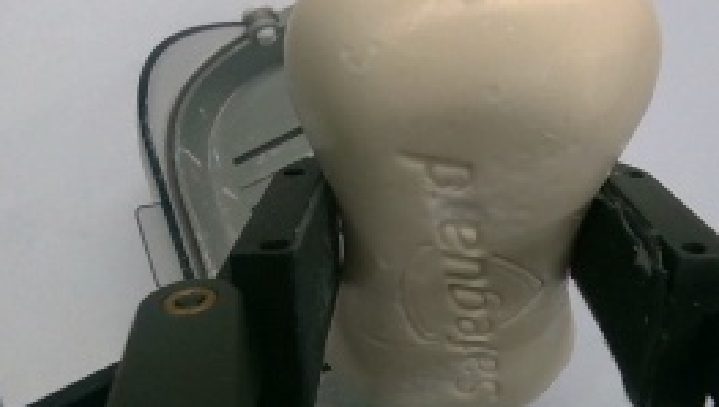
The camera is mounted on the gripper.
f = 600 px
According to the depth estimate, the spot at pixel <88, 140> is 0.203m from the camera.
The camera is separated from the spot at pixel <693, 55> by 0.218m.
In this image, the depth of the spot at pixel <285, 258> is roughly 0.077m.
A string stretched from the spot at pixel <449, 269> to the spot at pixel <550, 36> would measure 0.038m.
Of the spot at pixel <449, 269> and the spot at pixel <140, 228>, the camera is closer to the spot at pixel <449, 269>.
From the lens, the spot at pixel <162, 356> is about 0.066m away.
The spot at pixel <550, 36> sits 0.074m from the camera.
